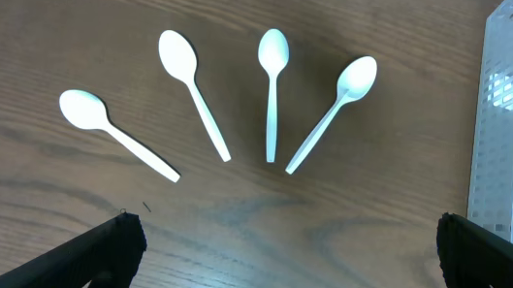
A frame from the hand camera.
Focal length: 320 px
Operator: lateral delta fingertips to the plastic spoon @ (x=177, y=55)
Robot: 12.6 centimeters left to line up with the plastic spoon @ (x=177, y=55).
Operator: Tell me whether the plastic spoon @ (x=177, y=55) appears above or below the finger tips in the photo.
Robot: The plastic spoon @ (x=177, y=55) appears above the finger tips in the photo.
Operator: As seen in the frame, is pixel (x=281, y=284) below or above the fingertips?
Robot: In the frame, pixel (x=281, y=284) is below the fingertips.
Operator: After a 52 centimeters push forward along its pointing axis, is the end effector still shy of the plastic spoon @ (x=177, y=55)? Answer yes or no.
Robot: No.
